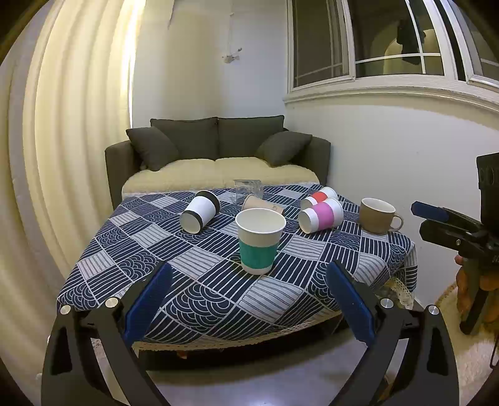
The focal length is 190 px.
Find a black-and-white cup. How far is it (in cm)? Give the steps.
Pixel: (200, 212)
Opposite edges: (183, 229), (215, 195)
Span in pixels = sqrt((215 - 183)^2 + (229 - 195)^2) = 47 px
True span ≈ 11.0 cm
Depth = focal length * true span / span in pixels = 190 * 11.0 / 47 = 44.5 cm
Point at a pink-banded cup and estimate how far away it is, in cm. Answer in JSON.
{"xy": [321, 215], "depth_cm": 40.7}
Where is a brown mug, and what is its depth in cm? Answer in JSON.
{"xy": [377, 215], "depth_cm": 39.6}
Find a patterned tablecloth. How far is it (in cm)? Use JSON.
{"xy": [199, 281], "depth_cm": 28.1}
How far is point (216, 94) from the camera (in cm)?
140.6
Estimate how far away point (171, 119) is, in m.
1.398
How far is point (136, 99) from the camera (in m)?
1.251
